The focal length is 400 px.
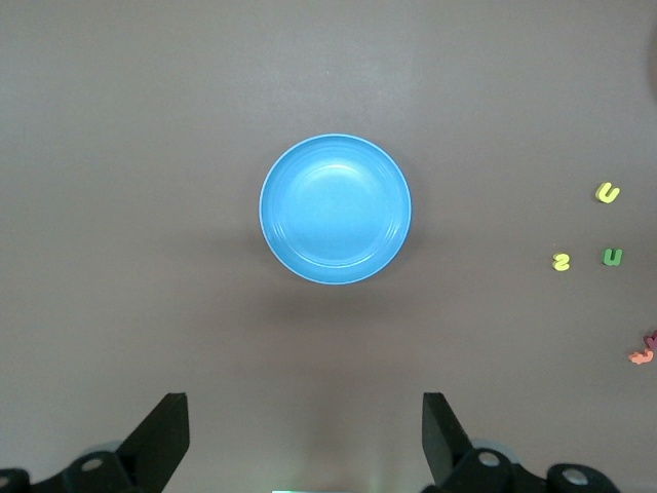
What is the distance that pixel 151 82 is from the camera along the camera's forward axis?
500 mm

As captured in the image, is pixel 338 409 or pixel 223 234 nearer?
pixel 223 234

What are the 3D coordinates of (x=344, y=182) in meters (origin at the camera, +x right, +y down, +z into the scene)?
(0.017, -0.090, 0.524)

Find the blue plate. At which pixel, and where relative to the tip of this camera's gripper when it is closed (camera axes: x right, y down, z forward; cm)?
(336, 222), offset (1.6, -10.1, 37.3)

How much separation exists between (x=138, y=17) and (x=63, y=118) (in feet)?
0.530

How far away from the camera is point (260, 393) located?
610 mm

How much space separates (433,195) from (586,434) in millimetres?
466

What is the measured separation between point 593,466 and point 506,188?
19.31 inches

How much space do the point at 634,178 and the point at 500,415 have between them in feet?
1.290

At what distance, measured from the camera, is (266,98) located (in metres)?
0.505

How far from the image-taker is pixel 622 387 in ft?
1.991

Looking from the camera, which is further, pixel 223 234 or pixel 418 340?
pixel 418 340

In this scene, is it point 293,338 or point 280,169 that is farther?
point 293,338

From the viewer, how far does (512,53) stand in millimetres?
491

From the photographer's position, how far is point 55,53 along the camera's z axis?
0.492m

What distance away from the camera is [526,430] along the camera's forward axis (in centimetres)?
62.7

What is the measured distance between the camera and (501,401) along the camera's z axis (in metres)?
0.612

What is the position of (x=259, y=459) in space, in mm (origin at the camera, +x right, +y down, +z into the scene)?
(-117, 338, 640)
